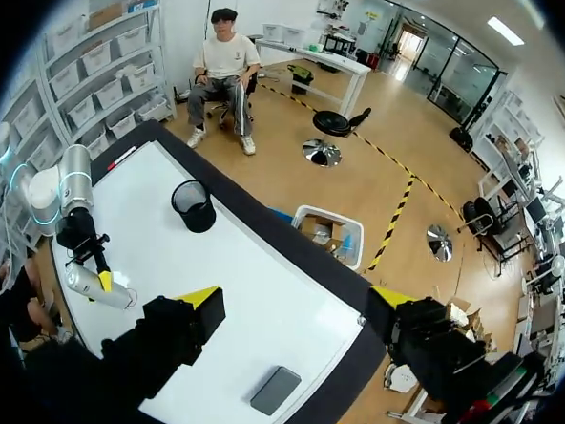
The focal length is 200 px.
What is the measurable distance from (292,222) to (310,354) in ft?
2.652

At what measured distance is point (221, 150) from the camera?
5.628 ft

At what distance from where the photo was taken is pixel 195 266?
41.0cm

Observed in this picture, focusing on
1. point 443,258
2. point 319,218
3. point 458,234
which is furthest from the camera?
point 458,234

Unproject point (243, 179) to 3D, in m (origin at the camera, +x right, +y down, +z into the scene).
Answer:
(-0.308, -0.263, 1.571)

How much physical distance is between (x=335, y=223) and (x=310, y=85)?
2.620 metres

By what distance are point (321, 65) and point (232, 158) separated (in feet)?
10.704

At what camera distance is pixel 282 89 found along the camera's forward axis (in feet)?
8.157

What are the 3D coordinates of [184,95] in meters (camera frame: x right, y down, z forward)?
(-1.248, -1.477, 2.012)

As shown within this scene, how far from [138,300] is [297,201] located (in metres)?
1.267

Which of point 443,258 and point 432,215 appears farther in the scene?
point 432,215

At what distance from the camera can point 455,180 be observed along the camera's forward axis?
2.011 meters

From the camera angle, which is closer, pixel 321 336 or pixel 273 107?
pixel 321 336

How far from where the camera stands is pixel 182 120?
1855 millimetres

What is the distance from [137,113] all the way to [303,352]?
2.360 metres

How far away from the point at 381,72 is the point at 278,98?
424.5 cm

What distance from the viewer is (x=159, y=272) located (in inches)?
15.34

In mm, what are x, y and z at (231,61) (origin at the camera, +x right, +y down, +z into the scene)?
(-449, -1278, 1321)

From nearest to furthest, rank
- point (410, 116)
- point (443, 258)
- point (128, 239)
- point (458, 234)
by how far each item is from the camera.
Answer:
point (128, 239)
point (443, 258)
point (458, 234)
point (410, 116)

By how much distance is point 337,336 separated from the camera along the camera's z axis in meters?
0.362

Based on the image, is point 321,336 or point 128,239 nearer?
point 321,336

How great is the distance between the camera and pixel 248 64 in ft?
4.508

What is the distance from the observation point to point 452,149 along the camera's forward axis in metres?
2.523
